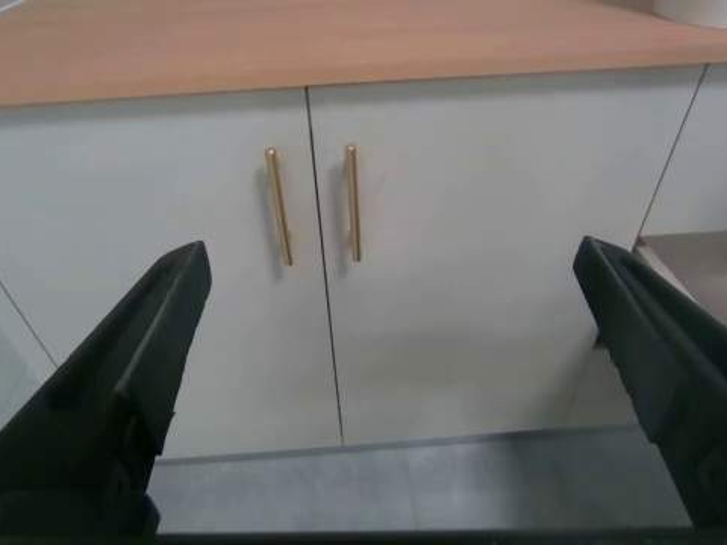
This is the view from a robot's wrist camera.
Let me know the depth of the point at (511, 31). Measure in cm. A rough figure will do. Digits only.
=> 53
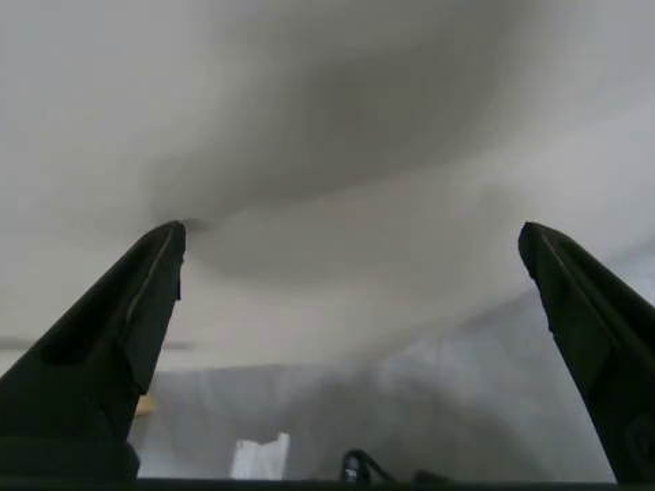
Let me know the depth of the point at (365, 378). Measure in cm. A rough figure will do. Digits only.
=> 74
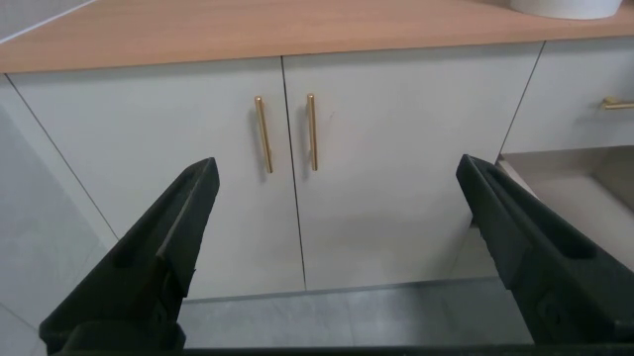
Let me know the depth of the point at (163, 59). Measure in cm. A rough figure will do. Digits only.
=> 45
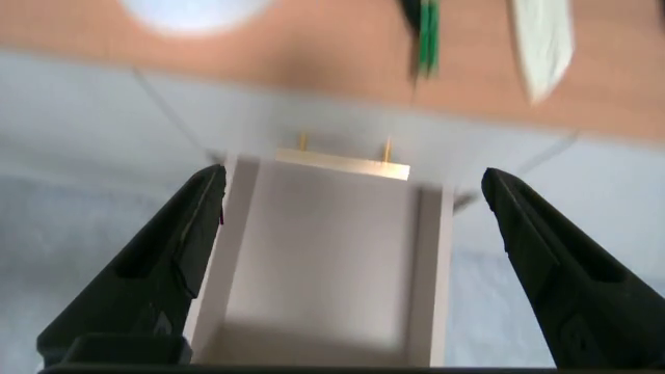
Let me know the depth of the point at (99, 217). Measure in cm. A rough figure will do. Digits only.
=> 102
